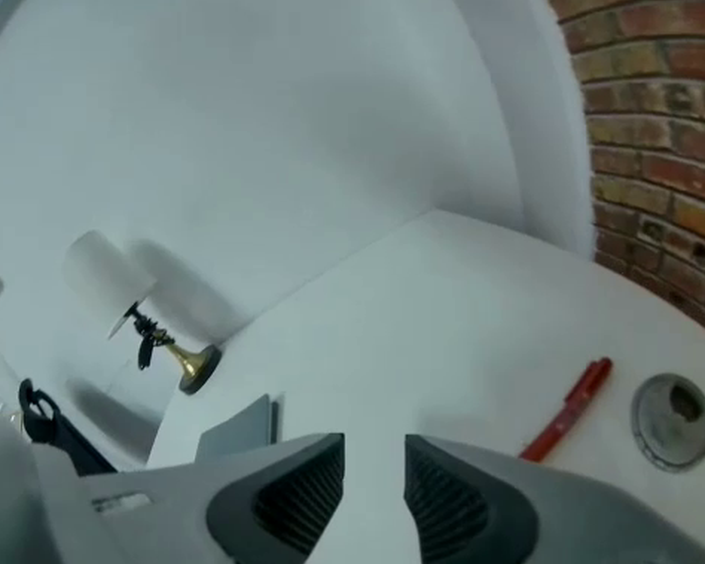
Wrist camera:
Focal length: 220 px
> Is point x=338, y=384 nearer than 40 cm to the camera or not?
yep
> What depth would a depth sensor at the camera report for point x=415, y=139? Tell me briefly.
About 43.0 cm from the camera.
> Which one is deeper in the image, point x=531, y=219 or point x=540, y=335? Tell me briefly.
Probably point x=531, y=219.
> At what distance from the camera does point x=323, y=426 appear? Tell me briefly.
I'd say 19.0 cm.
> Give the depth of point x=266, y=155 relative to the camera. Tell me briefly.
40.6 cm or so.
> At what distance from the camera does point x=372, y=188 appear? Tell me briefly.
45.9 cm or so.
